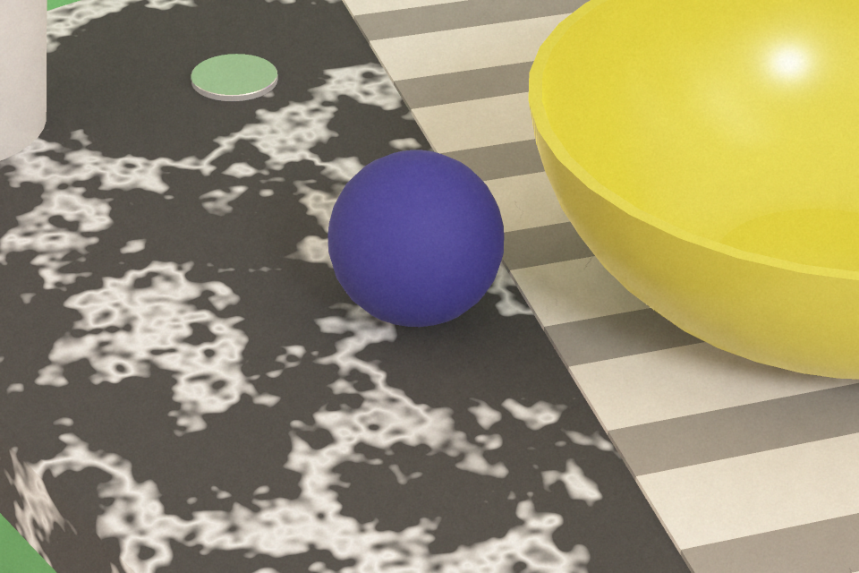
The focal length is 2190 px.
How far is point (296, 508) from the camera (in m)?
0.446
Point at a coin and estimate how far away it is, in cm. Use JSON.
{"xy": [233, 77], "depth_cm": 59.1}
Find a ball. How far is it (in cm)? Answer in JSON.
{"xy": [416, 238], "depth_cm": 47.3}
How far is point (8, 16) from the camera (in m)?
0.536
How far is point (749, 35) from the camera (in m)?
0.544
